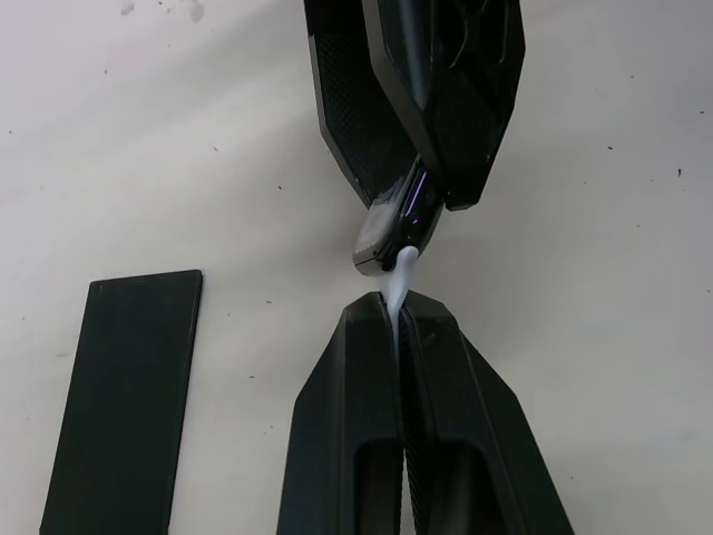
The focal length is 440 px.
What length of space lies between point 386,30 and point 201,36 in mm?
218

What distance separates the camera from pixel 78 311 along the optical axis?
0.677 ft

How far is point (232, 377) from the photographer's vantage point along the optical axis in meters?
0.165

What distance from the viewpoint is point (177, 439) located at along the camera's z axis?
16.1cm

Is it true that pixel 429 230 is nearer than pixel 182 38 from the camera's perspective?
Yes

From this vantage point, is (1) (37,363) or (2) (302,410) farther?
(1) (37,363)

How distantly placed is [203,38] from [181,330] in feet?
0.557

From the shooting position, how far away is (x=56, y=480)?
173 millimetres

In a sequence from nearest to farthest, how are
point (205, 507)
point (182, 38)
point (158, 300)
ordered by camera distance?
point (205, 507) → point (158, 300) → point (182, 38)

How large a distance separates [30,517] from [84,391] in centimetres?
5.1

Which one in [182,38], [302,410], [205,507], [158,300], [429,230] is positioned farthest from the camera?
[182,38]

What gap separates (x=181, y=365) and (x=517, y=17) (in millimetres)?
157

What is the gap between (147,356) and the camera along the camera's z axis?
177 millimetres

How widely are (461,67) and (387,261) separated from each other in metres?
0.040

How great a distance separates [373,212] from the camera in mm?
109

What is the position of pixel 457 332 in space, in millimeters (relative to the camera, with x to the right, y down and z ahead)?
(17, 11, 76)

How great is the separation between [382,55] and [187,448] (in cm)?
14.9

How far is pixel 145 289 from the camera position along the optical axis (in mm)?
193

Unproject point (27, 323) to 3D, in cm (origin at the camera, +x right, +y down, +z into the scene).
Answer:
(-16.3, 2.8, 21.6)

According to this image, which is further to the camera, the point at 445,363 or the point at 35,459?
the point at 35,459

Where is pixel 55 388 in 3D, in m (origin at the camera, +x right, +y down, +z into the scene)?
(-0.134, 0.054, 0.195)

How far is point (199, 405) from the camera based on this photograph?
16.6 cm

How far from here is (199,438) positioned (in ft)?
0.527
